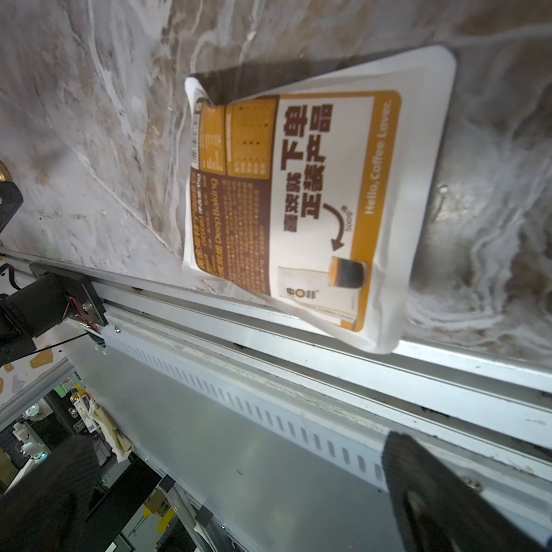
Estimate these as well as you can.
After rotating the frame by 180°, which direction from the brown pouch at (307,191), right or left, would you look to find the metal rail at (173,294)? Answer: Right.
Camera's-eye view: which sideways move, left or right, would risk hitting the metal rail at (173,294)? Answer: Left.
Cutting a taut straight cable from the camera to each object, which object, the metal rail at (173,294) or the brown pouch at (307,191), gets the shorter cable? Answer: The brown pouch.
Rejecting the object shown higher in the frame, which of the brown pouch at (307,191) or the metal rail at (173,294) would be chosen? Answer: The metal rail.
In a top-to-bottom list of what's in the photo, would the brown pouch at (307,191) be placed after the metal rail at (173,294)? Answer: No.
